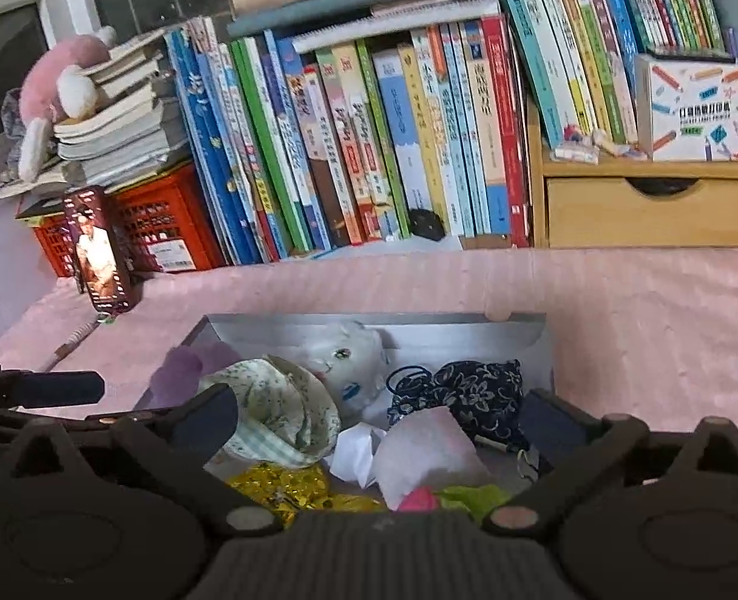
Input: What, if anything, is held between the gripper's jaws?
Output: The gripper isn't holding anything.
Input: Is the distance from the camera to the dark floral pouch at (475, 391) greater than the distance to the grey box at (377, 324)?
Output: No
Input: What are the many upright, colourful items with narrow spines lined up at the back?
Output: Books
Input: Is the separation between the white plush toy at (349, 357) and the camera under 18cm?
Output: No
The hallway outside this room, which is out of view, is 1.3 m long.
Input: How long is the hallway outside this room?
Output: The hallway is 1.3 m long.
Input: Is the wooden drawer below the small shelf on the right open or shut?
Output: The wooden drawer is shut.
